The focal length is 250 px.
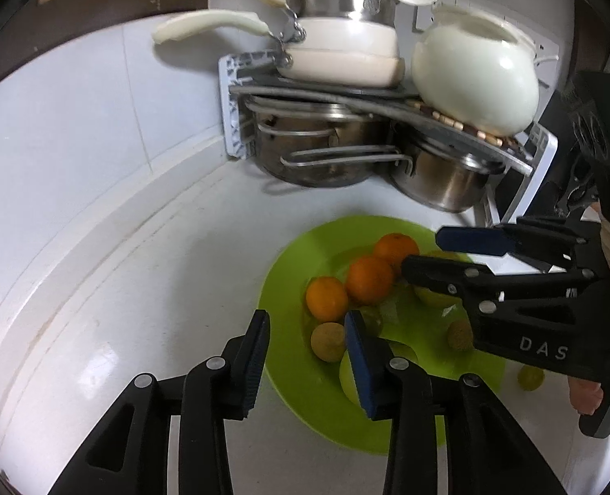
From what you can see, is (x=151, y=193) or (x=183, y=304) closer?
(x=183, y=304)

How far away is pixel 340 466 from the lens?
11.8 cm

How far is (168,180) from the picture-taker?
0.926 ft

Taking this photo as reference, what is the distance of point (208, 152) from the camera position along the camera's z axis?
32.6 cm

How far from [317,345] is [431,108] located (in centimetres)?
25.5

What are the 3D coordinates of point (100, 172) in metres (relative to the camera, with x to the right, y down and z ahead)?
(-0.225, -0.084, 0.200)

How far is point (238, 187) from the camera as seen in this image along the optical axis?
32.3 centimetres

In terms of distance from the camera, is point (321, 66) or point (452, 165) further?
point (452, 165)

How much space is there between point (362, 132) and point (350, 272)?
0.578 ft

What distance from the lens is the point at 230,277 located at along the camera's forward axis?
224 millimetres

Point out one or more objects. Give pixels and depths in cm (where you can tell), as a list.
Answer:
- lime-green plate (364, 432): 12.3 cm
- small green fruit (529, 378)
- white pot (473, 87): 15.4 cm
- dish rack (236, 110): 30.3 cm
- cream saucepan (343, 54): 21.0 cm
- brownish round fruit (327, 340): 15.8 cm

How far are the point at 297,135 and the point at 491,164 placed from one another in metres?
0.243

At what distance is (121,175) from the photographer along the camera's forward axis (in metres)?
0.228

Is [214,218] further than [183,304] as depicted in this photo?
Yes

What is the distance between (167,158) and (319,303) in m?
0.266

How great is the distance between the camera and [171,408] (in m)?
0.063

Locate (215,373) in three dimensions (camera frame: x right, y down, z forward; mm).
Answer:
(-29, 41, 71)

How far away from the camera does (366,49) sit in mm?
205
